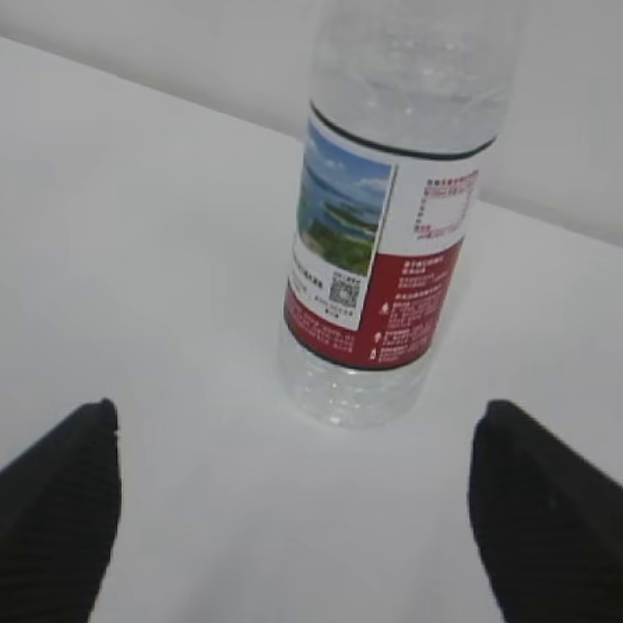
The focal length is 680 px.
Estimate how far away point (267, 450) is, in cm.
26.7
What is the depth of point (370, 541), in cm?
24.1
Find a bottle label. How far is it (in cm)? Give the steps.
Location: (382, 218)
Opposite edges: (297, 232), (456, 263)
Size in the image = √((456 − 297)² + (263 − 232)²) = 162 px
Physical size ≈ 5.7 cm
Distance = focal length × physical size ÷ size in the image = 680 × 5.7 ÷ 162 = 23.9 cm
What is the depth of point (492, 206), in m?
0.443
